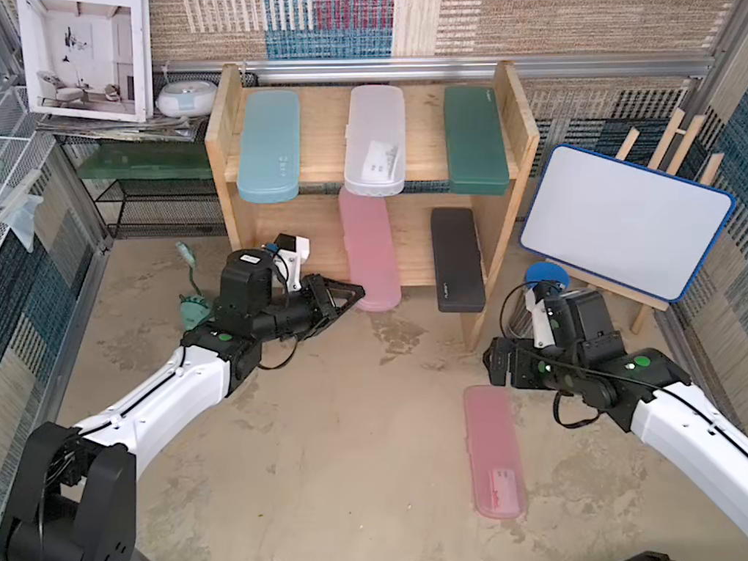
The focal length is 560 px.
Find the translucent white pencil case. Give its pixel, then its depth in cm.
(374, 147), 70.4 cm
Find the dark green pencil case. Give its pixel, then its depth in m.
(477, 163), 0.699 m
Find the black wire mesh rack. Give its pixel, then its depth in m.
(131, 206), 1.207 m
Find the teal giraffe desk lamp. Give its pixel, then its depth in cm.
(186, 254), 87.4 cm
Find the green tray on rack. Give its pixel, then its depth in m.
(113, 160), 1.004 m
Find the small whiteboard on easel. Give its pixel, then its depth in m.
(633, 235), 0.929 m
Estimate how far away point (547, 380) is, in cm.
70.6
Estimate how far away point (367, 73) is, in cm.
114.2
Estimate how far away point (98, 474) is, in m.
0.444
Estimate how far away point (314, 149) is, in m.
0.736
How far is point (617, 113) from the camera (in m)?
1.064
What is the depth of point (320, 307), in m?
0.732
